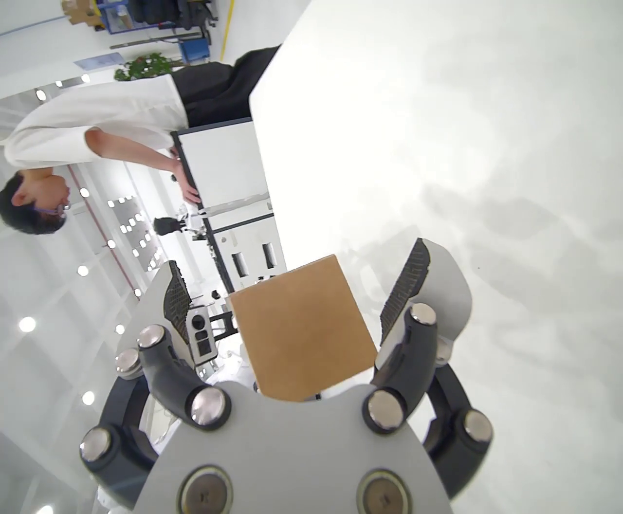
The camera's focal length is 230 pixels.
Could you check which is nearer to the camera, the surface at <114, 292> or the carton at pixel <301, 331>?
the carton at pixel <301, 331>
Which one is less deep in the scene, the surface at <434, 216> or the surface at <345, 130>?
the surface at <434, 216>
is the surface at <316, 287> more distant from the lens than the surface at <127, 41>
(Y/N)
N
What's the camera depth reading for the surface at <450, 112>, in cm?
~13.6 cm
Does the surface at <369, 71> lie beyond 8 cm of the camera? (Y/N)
Y
